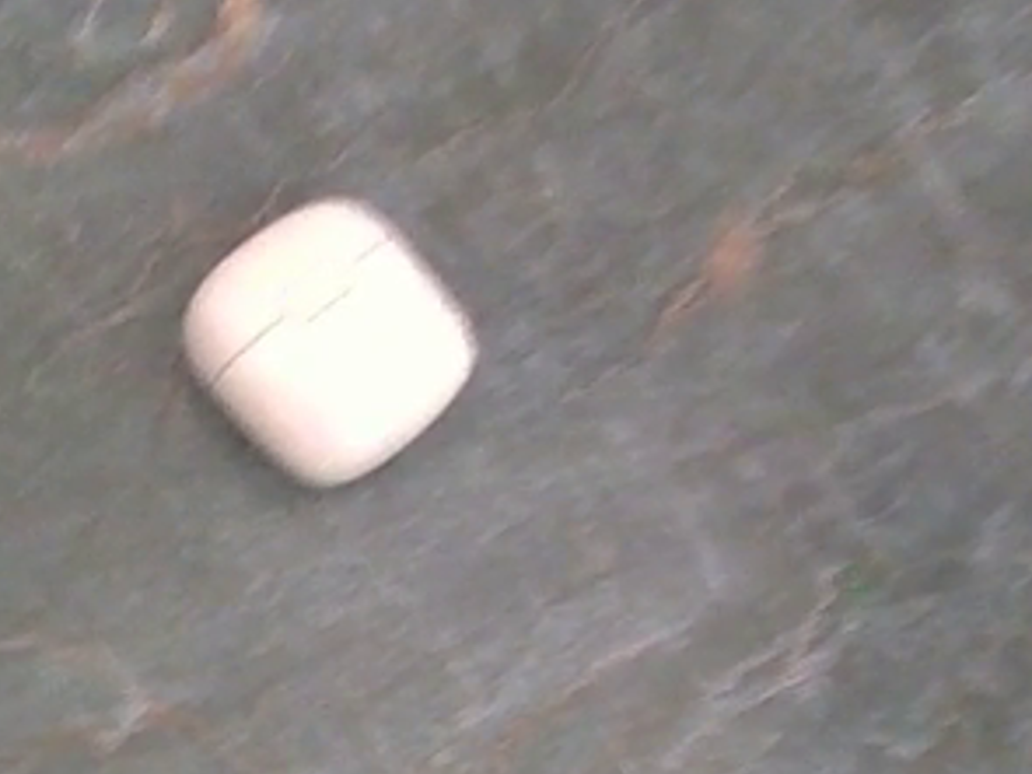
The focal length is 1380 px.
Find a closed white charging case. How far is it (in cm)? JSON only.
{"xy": [334, 344], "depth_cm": 23.9}
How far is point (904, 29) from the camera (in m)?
0.331
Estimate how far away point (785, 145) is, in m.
0.310
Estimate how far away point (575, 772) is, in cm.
25.8
